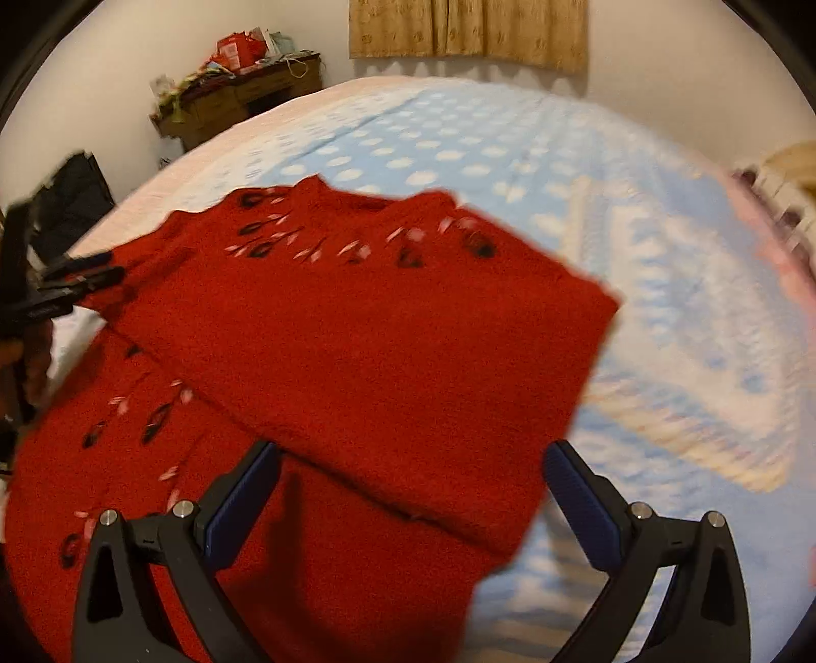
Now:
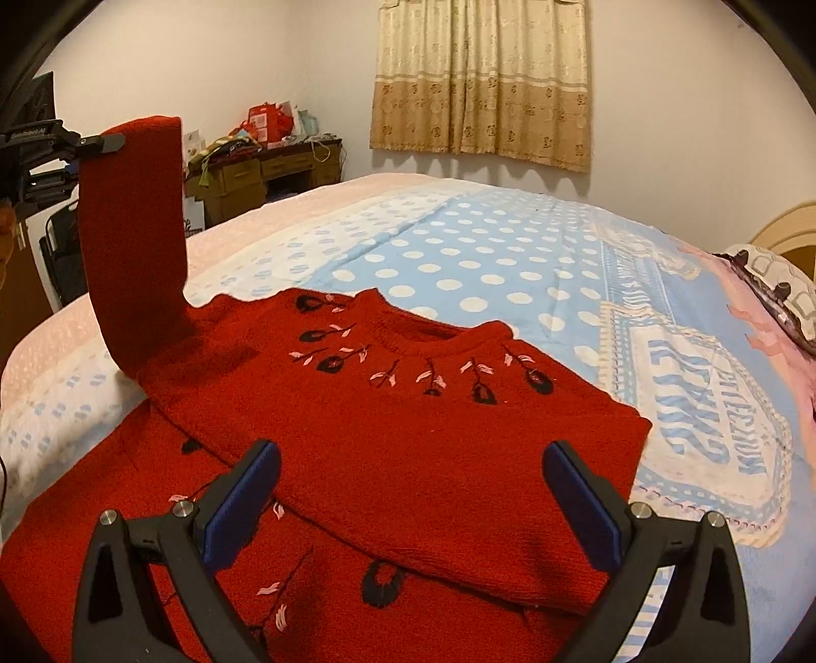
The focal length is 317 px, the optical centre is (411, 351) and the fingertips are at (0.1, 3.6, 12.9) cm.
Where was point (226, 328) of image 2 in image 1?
[173, 240]
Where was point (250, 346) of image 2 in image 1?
[189, 249]
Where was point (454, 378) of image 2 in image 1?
[380, 246]
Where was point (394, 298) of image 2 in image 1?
[339, 182]
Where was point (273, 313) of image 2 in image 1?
[217, 216]
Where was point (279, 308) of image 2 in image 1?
[223, 210]
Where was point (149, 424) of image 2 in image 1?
[102, 342]
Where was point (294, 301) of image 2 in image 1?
[237, 201]
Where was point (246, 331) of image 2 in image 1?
[190, 237]
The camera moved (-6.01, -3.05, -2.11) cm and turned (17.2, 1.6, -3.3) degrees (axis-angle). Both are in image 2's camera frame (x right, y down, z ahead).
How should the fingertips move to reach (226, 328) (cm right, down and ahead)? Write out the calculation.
In image 1: (173, 240)
Lens distortion: too large to triangulate
Depth by eye: about 29.7 cm
Right of the camera: about -19.9 cm
Down from the camera: about -2.5 cm
Offset = (right, down, depth) - fingertips = (-19.9, -2.5, 29.7) - (0.1, 3.6, 12.9) = (-20.0, -6.1, 16.8) cm
Is that point where the fingertips would close? no
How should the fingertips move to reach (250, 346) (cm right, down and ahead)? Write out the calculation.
In image 1: (189, 249)
Lens distortion: too large to triangulate
Depth by eye: about 27.0 cm
Right of the camera: about -15.2 cm
Down from the camera: about -0.5 cm
Offset = (right, down, depth) - fingertips = (-15.2, -0.5, 27.0) - (0.1, 3.6, 12.9) = (-15.3, -4.1, 14.1) cm
Is that point where the fingertips would close? no
